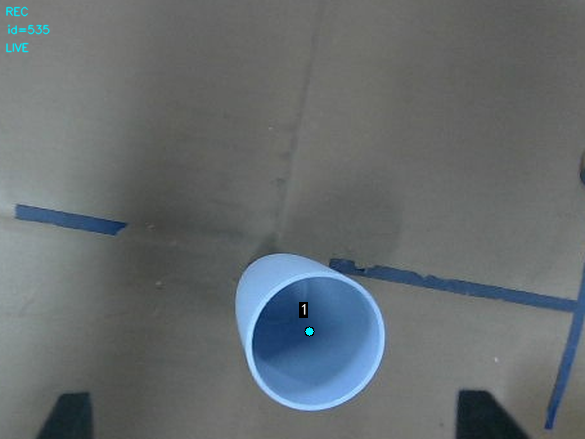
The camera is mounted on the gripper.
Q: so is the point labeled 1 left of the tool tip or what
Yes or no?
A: no
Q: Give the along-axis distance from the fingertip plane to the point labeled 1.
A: 24.5 cm
